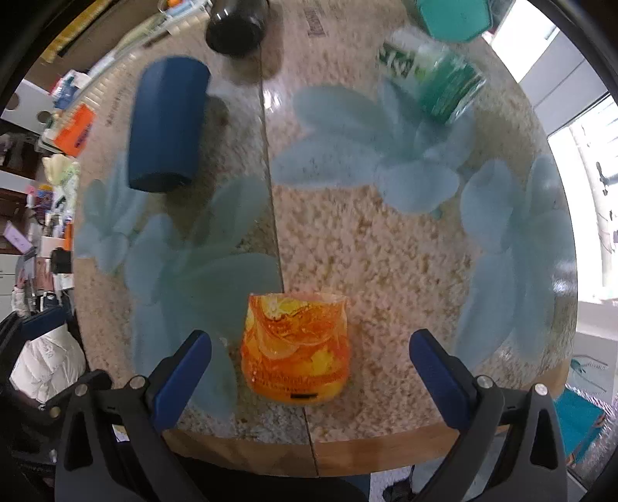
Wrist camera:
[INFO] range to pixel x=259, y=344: 11.2 centimetres
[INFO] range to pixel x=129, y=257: 19.3 centimetres
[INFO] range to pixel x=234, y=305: 17.8 centimetres
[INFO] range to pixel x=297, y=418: 17.1 centimetres
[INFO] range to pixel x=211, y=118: 18.5 centimetres
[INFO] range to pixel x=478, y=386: 6.0 centimetres
